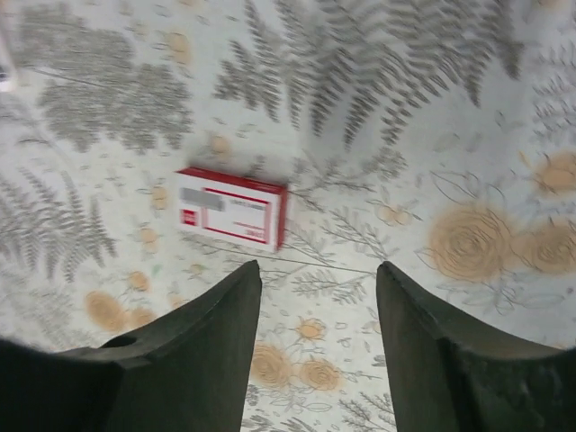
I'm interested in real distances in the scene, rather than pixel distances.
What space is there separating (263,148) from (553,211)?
0.512 feet

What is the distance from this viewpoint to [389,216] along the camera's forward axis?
8.38 inches

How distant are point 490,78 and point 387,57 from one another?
0.048 meters

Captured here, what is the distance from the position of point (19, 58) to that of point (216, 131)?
0.149m

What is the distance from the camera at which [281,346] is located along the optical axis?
0.278 meters

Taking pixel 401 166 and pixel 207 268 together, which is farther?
pixel 207 268

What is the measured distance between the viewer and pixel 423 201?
0.665 ft

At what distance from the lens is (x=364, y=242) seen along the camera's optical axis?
8.83 inches

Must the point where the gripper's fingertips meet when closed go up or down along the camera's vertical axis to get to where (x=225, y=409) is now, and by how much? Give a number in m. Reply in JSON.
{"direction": "down", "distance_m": 0.026}

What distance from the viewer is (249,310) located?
124mm

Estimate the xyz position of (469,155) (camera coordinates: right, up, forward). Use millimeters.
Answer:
(90, 30, 186)

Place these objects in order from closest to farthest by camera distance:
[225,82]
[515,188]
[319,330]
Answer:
[515,188] < [225,82] < [319,330]

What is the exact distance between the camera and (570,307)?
0.192 metres

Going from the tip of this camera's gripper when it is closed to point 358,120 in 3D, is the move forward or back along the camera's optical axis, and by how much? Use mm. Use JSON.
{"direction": "forward", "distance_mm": 52}

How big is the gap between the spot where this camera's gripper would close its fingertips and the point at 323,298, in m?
0.106

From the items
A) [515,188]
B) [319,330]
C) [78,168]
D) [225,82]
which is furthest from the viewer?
[78,168]

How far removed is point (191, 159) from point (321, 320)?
0.437 feet

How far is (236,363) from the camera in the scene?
0.105m

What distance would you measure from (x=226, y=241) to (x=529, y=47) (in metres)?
0.199

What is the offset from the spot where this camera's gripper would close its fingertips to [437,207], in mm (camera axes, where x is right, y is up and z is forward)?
(68, 25, 52)

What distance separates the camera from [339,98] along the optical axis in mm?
200

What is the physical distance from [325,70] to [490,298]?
15.3 cm

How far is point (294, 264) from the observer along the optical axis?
24.8 centimetres

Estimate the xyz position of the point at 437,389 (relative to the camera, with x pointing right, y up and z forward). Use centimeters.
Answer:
(2.7, -3.1, 6.7)

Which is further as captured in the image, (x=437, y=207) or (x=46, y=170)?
(x=46, y=170)

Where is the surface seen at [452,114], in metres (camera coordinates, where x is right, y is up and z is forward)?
(0.080, 0.049, 0.182)

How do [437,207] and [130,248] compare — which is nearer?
[437,207]
